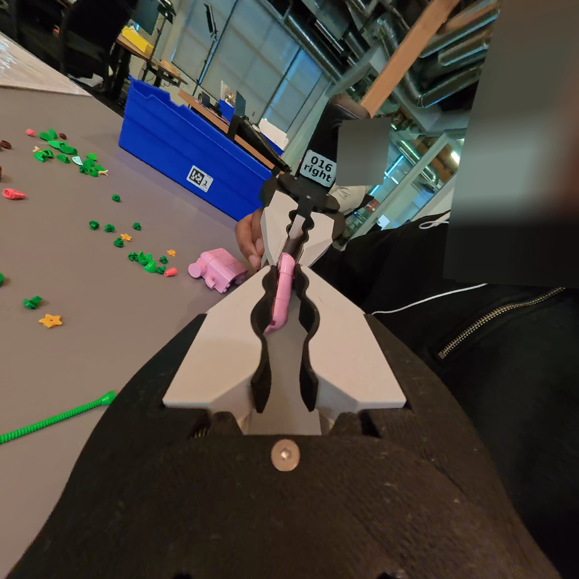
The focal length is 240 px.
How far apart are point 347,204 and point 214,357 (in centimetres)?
204.1

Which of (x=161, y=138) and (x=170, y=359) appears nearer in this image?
(x=170, y=359)

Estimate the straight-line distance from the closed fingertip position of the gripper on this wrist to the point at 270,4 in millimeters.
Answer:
6912

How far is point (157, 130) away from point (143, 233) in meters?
0.239

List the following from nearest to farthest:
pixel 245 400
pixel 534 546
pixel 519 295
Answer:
1. pixel 534 546
2. pixel 245 400
3. pixel 519 295

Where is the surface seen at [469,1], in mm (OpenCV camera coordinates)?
(1707, -2720, 2298)

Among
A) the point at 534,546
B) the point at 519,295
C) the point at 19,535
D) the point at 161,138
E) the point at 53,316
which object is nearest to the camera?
the point at 534,546

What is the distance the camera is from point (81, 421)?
0.417 ft

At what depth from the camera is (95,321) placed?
17.0 centimetres

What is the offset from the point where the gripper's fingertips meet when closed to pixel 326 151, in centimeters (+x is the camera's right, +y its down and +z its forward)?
(3.7, -12.7, 9.5)

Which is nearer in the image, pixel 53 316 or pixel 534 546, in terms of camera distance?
pixel 534 546

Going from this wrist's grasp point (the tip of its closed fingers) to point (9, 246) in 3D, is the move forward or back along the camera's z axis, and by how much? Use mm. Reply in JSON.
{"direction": "forward", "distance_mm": 19}

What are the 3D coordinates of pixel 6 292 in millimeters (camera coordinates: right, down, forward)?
(-174, 2, 149)

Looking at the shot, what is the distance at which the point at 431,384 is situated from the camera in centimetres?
6.9

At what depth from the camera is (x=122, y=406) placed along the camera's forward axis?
0.063 meters

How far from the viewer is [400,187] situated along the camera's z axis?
12.121ft

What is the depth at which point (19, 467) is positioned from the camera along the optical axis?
0.104 meters

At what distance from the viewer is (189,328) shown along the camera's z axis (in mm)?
87

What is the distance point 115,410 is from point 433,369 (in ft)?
0.854

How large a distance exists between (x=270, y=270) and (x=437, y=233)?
310 mm

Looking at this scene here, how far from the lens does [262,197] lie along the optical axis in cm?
22.0

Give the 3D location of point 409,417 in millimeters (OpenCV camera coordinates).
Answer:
(30, 32, 61)

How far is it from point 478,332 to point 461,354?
0.98 inches

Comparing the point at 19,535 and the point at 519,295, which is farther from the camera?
the point at 519,295

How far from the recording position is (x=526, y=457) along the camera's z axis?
167 millimetres

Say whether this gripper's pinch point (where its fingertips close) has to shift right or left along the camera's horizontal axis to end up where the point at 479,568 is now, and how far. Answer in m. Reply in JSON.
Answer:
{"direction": "right", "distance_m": 0.029}

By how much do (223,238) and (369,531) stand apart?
40.5 cm
